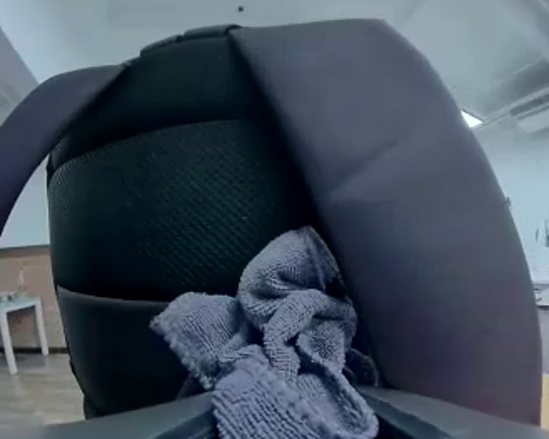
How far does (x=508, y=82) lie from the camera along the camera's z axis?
2645 millimetres

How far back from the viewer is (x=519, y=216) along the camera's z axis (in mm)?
3067

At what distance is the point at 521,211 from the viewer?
9.971ft

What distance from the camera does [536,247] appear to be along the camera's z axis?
2.73 m

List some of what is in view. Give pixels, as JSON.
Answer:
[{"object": "cloth", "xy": [277, 388]}]

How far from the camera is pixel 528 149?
9.669ft
